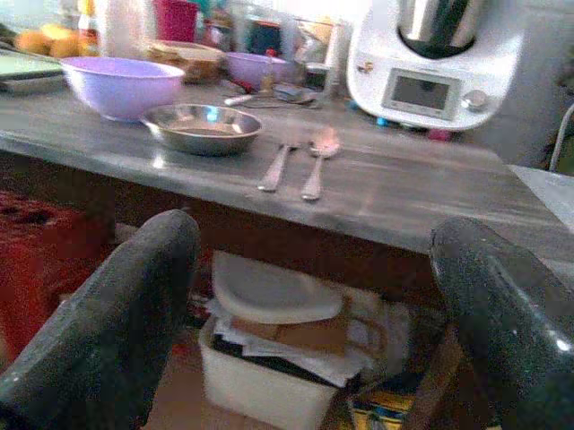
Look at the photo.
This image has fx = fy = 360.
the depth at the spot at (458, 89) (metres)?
The spot at (458, 89) sits about 0.656m away.
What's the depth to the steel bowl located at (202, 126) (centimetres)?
Around 47.5cm.
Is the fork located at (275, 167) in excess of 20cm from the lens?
yes
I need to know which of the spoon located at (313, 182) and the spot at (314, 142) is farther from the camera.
I'd go with the spot at (314, 142).
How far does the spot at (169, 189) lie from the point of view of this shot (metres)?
Roughly 0.356m from the viewpoint.
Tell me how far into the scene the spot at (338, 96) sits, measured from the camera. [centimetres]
Its depth is about 85.5cm.
